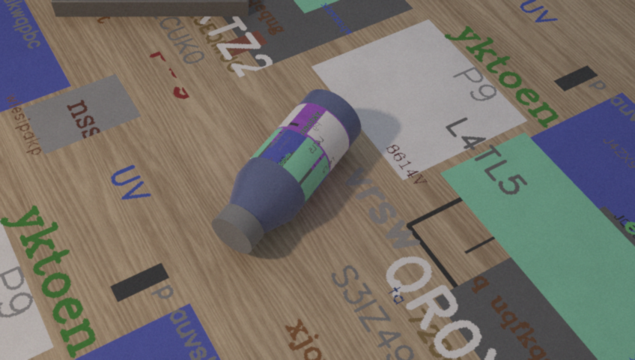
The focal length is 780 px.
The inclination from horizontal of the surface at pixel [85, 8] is 90 degrees.
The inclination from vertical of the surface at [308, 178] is 29 degrees.
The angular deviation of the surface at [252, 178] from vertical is 63 degrees.
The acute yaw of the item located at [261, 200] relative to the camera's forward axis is 31 degrees.
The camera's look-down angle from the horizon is 53 degrees.
